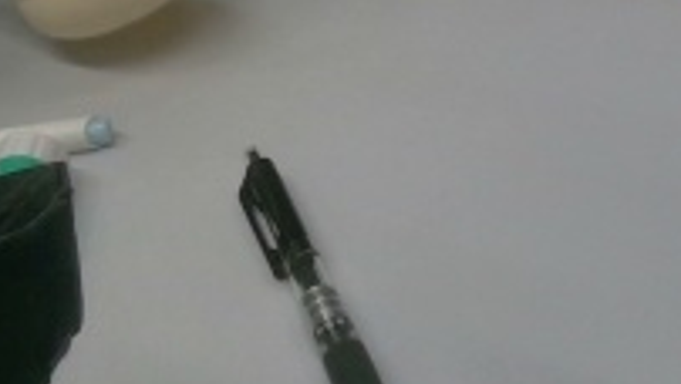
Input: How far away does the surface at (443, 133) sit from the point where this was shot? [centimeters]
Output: Roughly 27.1 centimetres.
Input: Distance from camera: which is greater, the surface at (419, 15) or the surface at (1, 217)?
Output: I think the surface at (419, 15).
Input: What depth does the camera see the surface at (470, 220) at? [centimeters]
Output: About 23.5 centimetres from the camera.
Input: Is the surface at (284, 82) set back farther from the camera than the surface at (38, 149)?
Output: Yes
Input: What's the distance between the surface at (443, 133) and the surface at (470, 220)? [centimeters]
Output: 4.8 centimetres
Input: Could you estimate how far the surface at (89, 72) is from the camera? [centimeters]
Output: 32.9 centimetres or so.
